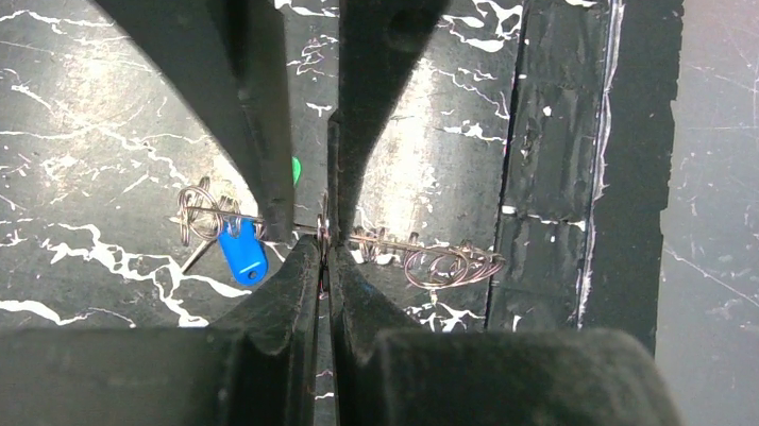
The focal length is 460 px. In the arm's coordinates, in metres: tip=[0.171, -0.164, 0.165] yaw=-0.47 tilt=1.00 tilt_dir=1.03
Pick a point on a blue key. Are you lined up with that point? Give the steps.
Blue key: pixel (243, 251)
Going straight down, the gripper lands at: (303, 247)
Error right in the picture ≈ -0.037 m
Error up in the picture ≈ -0.002 m
Picture right, in the arm's axes = (cos(yaw), sin(yaw)) = (cos(-0.47), sin(-0.47)) = (0.892, -0.453)
Picture up, in the arm's axes = (-sin(yaw), cos(yaw)) = (0.453, 0.892)
Move = error right × picture right + error up × picture up = -0.037 × (0.892, -0.453) + (-0.002) × (0.453, 0.892) = (-0.034, 0.015) m
Goal = tip + move = (0.171, -0.164) + (-0.034, 0.015) = (0.137, -0.149) m
Length of the move = √((-0.034)² + 0.015²) = 0.037 m
Lined up (within 0.02 m)? 0.037 ≥ 0.02, so no
